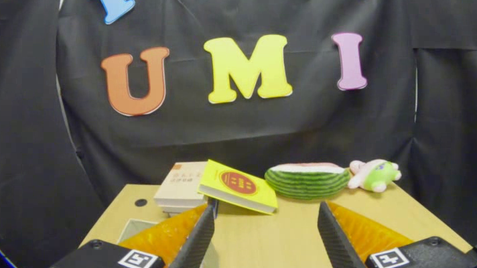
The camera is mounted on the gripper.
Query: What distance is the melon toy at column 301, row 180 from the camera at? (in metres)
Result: The camera is 0.687 metres from the melon toy at column 301, row 180.
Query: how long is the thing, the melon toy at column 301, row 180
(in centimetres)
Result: 28.9 centimetres, roughly.
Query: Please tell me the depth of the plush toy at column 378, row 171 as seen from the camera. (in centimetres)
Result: Roughly 66.8 centimetres.
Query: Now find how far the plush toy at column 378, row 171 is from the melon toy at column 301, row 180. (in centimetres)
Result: Close to 27.4 centimetres.
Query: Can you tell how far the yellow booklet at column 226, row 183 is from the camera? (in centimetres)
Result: Looks like 66.5 centimetres.
